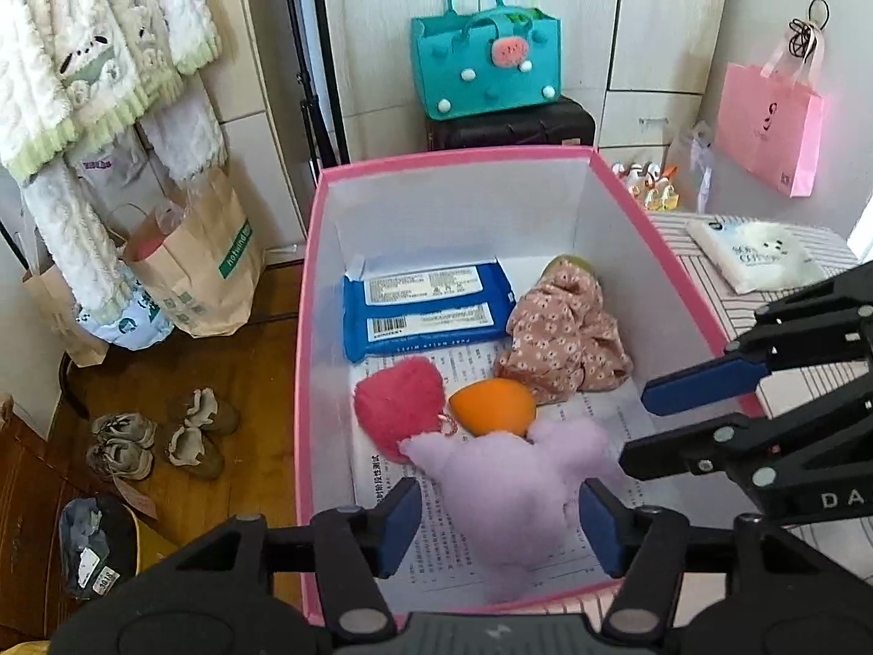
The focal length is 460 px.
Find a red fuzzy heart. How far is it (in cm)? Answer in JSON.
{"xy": [401, 405], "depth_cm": 26.2}
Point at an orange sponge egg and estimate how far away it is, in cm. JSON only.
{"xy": [493, 405], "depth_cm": 26.7}
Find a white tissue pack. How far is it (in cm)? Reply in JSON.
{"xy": [756, 254], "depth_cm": 38.3}
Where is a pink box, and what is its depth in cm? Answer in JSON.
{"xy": [306, 346], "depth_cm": 20.3}
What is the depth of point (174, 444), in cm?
89.7
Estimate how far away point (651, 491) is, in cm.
26.8
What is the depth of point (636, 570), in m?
0.077
